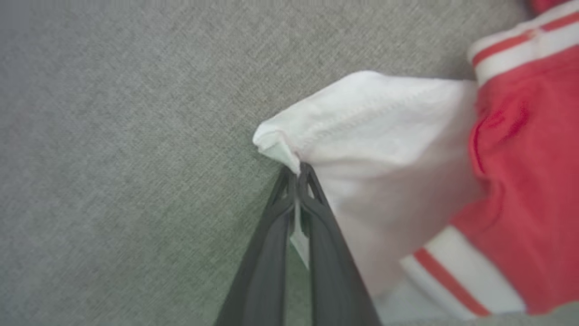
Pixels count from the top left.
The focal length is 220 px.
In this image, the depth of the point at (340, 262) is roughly 0.06 metres.
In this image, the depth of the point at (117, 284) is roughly 0.10 metres.
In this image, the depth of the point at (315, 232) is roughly 0.07 metres.
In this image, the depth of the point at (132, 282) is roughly 0.10 metres.
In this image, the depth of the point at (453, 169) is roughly 0.09 metres.
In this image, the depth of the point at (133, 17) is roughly 0.09 metres.
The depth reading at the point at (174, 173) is 0.10 metres.
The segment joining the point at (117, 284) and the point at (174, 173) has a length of 0.06 metres.
